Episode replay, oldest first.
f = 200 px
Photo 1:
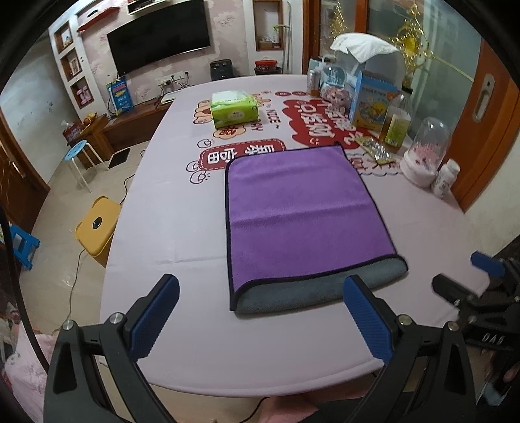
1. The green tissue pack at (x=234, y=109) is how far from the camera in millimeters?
503 mm.
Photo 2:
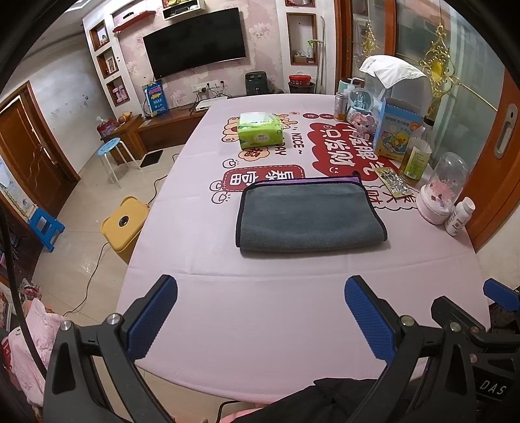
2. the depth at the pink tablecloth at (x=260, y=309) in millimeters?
316 mm.
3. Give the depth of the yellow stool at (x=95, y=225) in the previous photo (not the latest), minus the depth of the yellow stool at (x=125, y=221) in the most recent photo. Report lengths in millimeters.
-141 mm.
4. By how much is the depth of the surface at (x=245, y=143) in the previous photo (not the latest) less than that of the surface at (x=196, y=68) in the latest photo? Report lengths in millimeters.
1218 mm.
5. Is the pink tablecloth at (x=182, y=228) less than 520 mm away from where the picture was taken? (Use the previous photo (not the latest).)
Yes.
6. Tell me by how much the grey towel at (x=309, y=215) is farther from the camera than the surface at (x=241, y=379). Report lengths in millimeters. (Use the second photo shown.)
167 mm.
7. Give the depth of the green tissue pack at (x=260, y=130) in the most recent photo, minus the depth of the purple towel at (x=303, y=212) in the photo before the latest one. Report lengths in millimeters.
193 mm.
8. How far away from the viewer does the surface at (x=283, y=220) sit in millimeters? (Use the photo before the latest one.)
350 mm.
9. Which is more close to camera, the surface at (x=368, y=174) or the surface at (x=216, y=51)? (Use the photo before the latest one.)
The surface at (x=368, y=174).
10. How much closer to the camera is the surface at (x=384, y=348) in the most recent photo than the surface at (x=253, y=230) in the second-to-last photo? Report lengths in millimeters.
281 mm.
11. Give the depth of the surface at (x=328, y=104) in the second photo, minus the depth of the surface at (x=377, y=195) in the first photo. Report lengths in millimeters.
416 mm.
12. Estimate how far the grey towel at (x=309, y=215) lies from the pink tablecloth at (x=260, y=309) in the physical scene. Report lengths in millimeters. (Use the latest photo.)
214 mm.
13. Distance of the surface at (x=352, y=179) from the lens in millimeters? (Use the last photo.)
460 mm.
